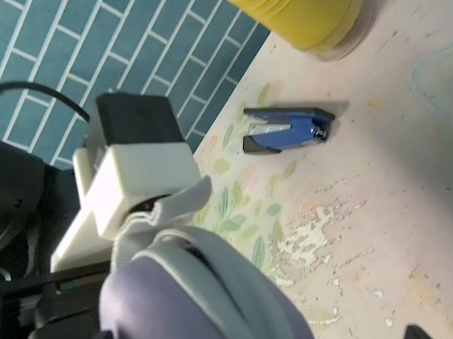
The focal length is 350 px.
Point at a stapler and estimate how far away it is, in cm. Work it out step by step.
Pixel: (288, 128)
Edge pixels: (288, 108), (288, 148)
Size in the image = 148 - 108 = 40 px
Actual size ~ 4.9 cm
Depth = focal length * actual size / size in the image = 350 * 4.9 / 40 = 42.9 cm
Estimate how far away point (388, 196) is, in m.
0.35
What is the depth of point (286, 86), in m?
0.54
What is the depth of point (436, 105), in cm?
34.3
